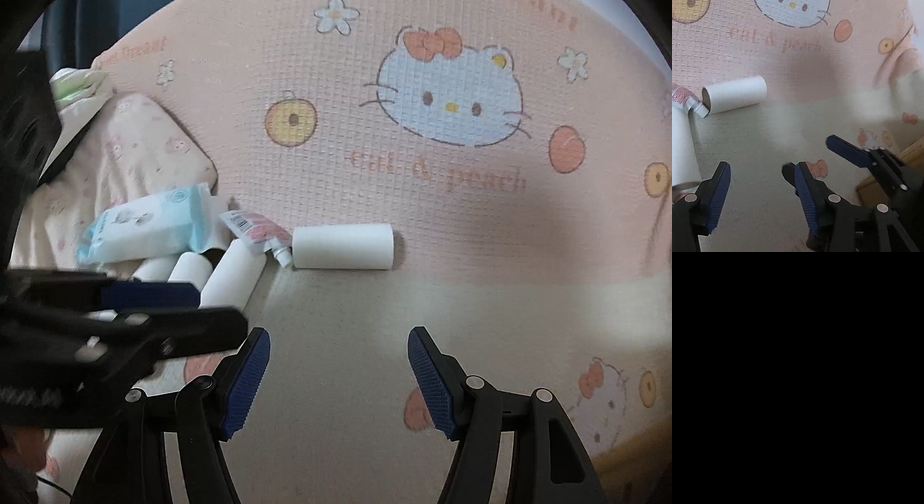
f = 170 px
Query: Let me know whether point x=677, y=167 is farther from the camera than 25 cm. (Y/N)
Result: N
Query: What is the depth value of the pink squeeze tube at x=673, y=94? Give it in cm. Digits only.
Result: 16.5
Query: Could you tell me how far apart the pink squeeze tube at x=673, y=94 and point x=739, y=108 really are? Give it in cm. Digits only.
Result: 11.4
